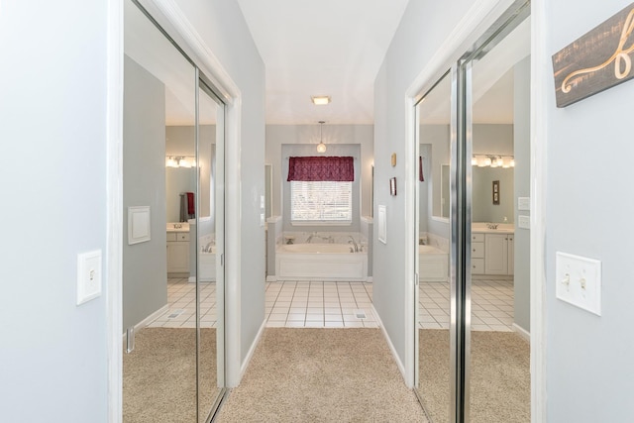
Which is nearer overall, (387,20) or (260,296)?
(387,20)

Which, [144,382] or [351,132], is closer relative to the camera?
[144,382]

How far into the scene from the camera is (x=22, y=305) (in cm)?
66

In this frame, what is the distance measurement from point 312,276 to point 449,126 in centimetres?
404

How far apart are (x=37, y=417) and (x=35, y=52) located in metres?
0.76

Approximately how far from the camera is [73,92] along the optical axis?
0.79 meters

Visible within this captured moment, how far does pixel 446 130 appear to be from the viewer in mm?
1781

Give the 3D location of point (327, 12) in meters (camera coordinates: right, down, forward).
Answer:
(0.08, -1.49, 2.48)

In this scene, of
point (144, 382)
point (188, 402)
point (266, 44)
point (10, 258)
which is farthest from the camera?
point (266, 44)

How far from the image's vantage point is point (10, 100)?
628 mm

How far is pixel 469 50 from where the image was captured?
4.85 feet

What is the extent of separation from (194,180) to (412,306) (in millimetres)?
1615

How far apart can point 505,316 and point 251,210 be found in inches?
78.0

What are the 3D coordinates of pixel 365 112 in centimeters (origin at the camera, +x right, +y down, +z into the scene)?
(76, -157, 526)

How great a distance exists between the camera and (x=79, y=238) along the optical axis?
2.67 ft

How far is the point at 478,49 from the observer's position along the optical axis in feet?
4.69

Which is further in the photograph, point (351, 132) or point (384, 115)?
point (351, 132)

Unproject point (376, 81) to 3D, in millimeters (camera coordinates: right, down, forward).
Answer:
(661, -1430, 3650)

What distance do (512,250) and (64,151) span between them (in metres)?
1.37

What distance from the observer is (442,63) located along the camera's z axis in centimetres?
172

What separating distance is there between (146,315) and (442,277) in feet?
4.86

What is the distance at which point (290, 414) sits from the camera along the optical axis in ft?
6.66

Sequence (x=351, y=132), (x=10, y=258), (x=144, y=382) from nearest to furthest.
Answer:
(x=10, y=258) < (x=144, y=382) < (x=351, y=132)
